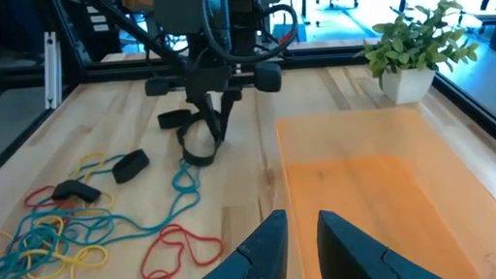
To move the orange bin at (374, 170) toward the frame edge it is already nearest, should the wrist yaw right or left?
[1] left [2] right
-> 1
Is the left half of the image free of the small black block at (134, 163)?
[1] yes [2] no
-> 2
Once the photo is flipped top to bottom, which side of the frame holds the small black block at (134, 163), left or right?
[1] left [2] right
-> 1
